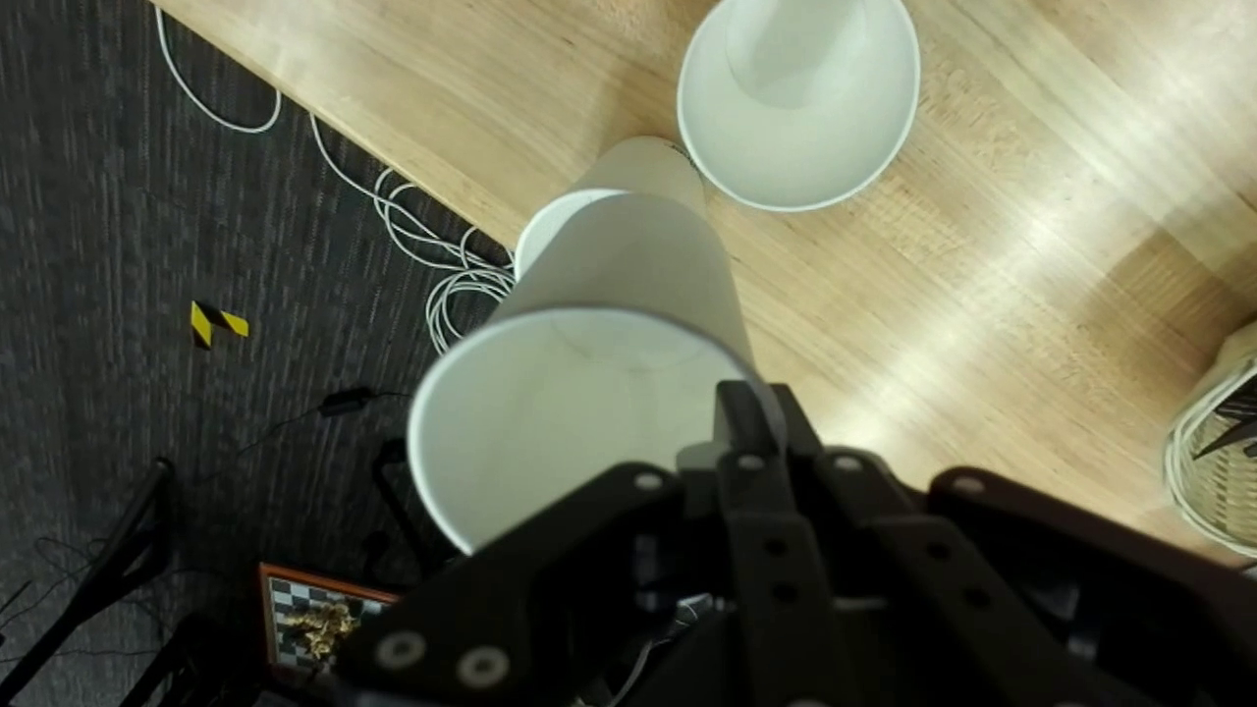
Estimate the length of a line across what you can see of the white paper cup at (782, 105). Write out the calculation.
True size ≈ 7.6 cm
Opposite edges: (678, 105), (915, 105)
Apparent size = 915 - 678 = 237 px
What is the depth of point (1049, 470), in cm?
39.9
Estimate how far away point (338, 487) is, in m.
2.061
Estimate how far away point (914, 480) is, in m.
0.420
